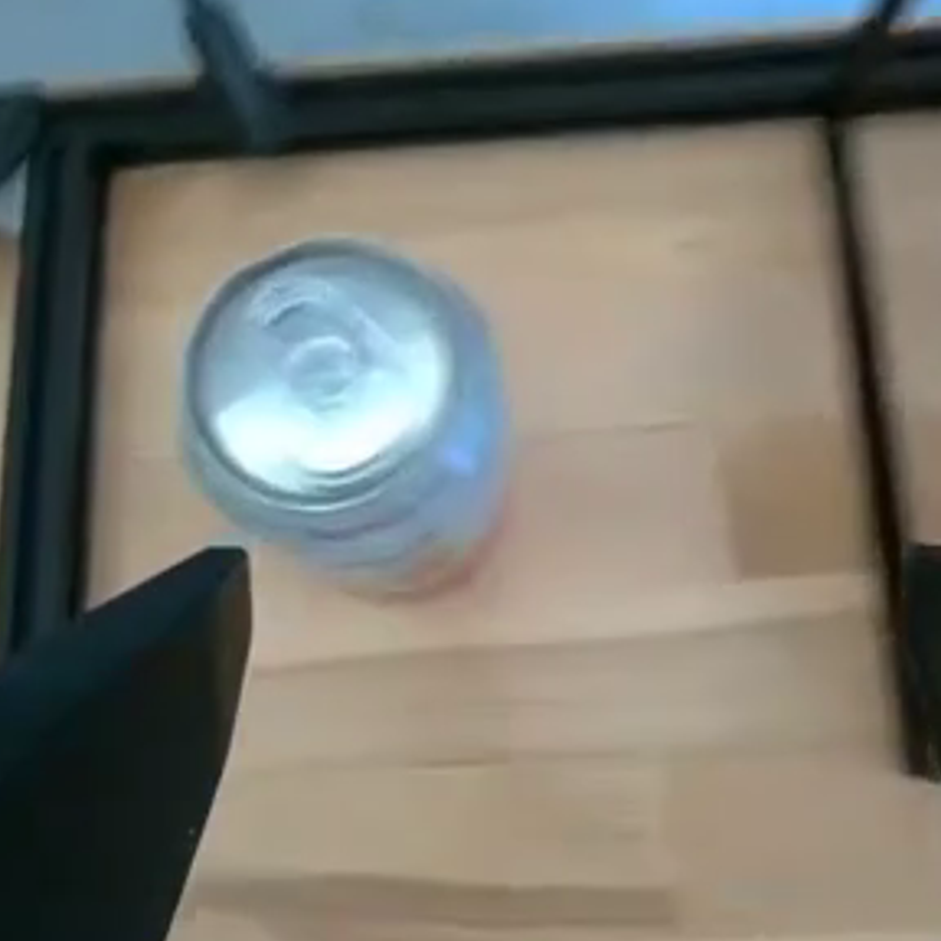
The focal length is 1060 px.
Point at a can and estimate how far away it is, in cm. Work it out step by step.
Pixel: (344, 413)
Opposite edges: (283, 546), (422, 269)
Size in the image = sqrt((422 - 283)^2 + (546 - 269)^2) = 310 px
Physical size: about 6.2 cm
Distance = focal length * physical size / size in the image = 1060 * 6.2 / 310 = 21.2 cm
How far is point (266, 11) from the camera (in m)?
1.31
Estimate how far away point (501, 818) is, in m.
0.29
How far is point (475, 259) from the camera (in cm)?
34.0
